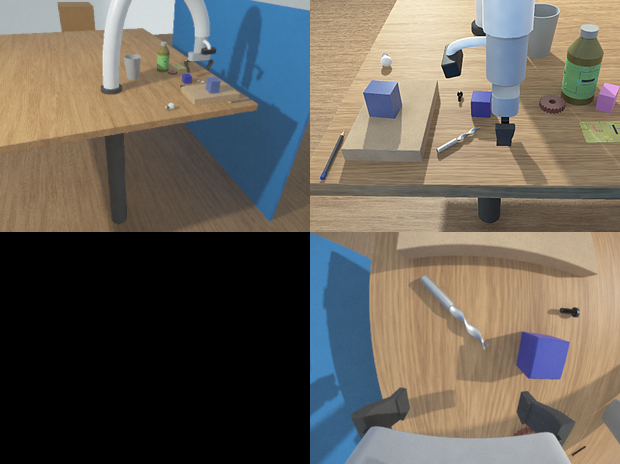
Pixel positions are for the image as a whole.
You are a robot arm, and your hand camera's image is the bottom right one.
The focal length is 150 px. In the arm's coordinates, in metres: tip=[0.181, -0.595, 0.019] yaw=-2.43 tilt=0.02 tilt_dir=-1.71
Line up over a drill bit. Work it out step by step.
Drill bit: at (452, 308)
Where the gripper would land: (463, 383)
Offset right in the image ~ -0.011 m
Offset up in the image ~ 0.077 m
Image right, in the arm's axes = (cos(yaw), sin(yaw)) = (cos(-2.43), sin(-2.43)) = (-0.757, -0.653)
Image up, in the arm's axes = (-sin(yaw), cos(yaw)) = (0.653, -0.757)
Move = offset right * image right + offset up * image up = -0.011 * (-0.757, -0.653) + 0.077 * (0.653, -0.757) = (0.059, -0.051) m
Goal = tip + move = (0.181, -0.595) + (0.059, -0.051) = (0.240, -0.646) m
Distance to move = sqrt(0.059**2 + (-0.051)**2) = 0.078 m
Lined up before moving (within 0.02 m)? 0.078 >= 0.02, so no
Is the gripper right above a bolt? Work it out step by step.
Bolt: at (572, 312)
Where the gripper would land: (463, 383)
Offset right in the image ~ 0.117 m
Offset up in the image ~ 0.083 m
Image right, in the arm's axes = (cos(yaw), sin(yaw)) = (cos(-2.43), sin(-2.43)) = (-0.757, -0.653)
Image up, in the arm's axes = (-sin(yaw), cos(yaw)) = (0.653, -0.757)
Move = offset right * image right + offset up * image up = 0.117 * (-0.757, -0.653) + 0.083 * (0.653, -0.757) = (-0.034, -0.139) m
Goal = tip + move = (0.181, -0.595) + (-0.034, -0.139) = (0.147, -0.734) m
Distance to move = sqrt((-0.034)**2 + (-0.139)**2) = 0.143 m
Lined up (within 0.02 m)? 0.143 >= 0.02, so no
